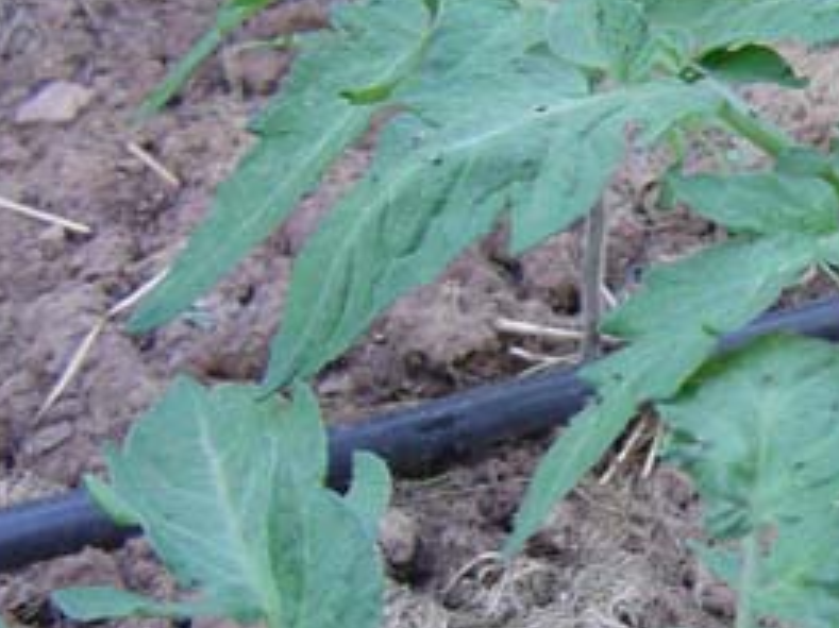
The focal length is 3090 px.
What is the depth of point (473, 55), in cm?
77.8
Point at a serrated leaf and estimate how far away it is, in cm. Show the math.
Location: (464, 176)
Edges: (266, 374), (690, 84)
Apparent size = √((690 - 266)² + (374 - 84)²) = 514 px
Real size ≈ 12.5 cm
Depth = focal length × real size / apparent size = 3090 × 12.5 / 514 = 75.1 cm
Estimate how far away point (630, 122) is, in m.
0.750
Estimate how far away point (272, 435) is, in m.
0.816
